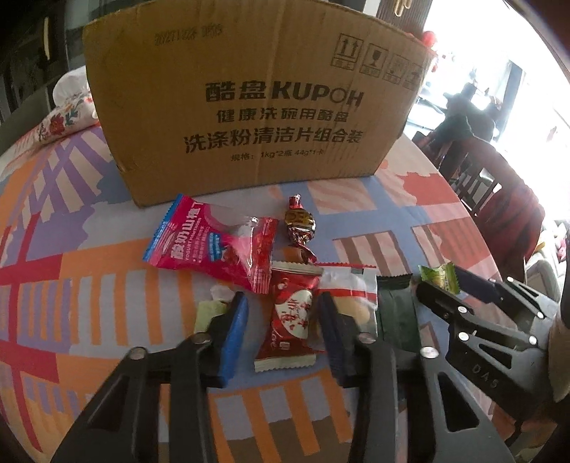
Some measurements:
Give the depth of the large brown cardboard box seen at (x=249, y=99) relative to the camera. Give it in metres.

0.105 meters

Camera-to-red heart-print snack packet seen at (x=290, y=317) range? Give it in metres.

0.110 meters

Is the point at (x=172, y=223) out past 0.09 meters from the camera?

Yes

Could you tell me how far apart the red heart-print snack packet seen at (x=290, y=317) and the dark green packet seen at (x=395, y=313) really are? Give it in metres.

0.072 meters

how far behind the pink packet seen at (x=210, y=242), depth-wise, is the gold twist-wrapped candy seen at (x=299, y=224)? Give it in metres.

0.028 meters

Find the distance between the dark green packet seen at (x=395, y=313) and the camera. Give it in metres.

0.125 meters

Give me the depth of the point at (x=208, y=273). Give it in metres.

0.125 meters

